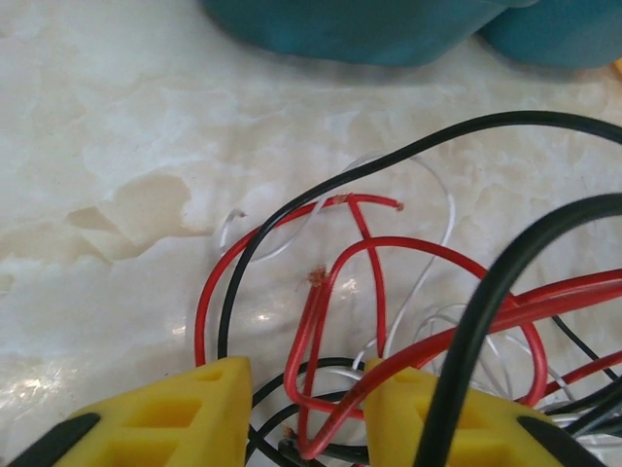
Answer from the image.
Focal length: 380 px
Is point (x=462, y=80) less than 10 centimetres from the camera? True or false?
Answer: false
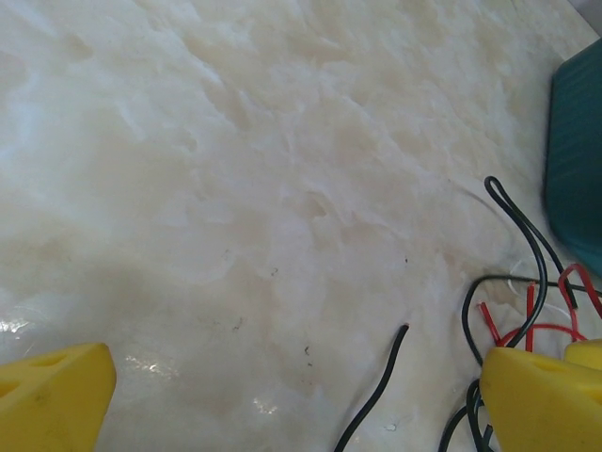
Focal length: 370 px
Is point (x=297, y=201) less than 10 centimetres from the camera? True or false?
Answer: false
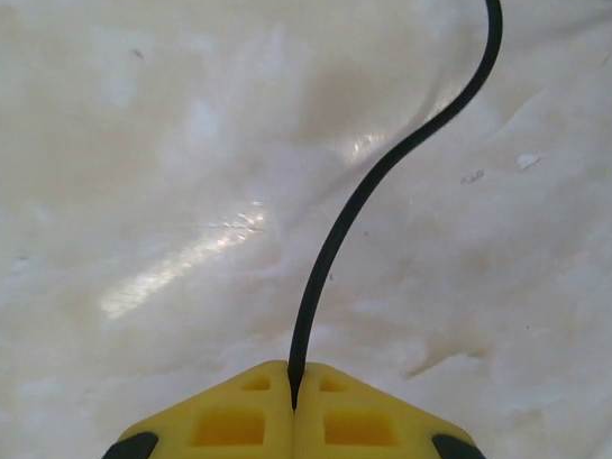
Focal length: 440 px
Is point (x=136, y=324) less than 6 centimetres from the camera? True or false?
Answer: false
